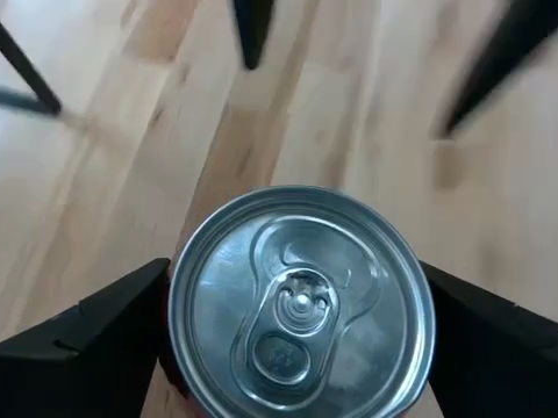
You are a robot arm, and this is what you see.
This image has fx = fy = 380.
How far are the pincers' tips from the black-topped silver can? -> ~30 mm
